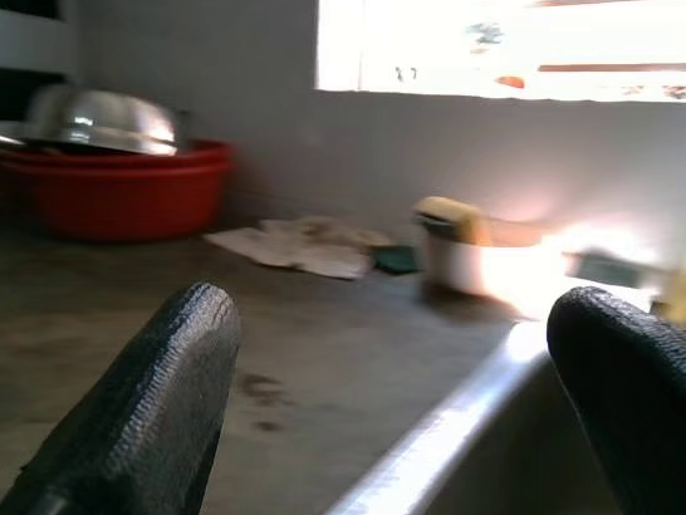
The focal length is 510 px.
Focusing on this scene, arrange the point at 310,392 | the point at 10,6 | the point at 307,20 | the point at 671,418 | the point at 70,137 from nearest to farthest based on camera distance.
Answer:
the point at 671,418, the point at 310,392, the point at 70,137, the point at 307,20, the point at 10,6

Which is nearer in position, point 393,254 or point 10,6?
point 393,254

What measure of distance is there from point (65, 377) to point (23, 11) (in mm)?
886

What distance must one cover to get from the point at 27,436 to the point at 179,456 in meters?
0.246

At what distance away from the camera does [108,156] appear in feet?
1.917

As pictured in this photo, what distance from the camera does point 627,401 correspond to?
0.250 ft

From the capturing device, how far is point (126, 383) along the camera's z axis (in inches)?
2.57

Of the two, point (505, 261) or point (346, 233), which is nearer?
point (505, 261)

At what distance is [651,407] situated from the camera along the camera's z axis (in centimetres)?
7.1

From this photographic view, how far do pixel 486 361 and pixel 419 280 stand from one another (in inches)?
6.97

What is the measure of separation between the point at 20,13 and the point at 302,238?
715 mm

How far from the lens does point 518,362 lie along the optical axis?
364 millimetres

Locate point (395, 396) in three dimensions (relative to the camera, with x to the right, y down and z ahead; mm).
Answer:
(33, 86, 316)

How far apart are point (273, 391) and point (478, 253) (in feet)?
0.777

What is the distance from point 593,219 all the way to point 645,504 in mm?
492

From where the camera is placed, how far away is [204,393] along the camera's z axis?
79 mm

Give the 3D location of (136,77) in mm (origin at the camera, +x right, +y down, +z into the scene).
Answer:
(-370, -323, 921)

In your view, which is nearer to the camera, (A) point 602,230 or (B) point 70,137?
(A) point 602,230

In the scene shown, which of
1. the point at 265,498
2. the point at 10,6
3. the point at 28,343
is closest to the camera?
the point at 265,498

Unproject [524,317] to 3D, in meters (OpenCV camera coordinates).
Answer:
(0.161, 0.053, 0.449)

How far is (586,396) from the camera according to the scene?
8.9 centimetres

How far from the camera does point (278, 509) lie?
22.2 centimetres

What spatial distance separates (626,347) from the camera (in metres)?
0.077
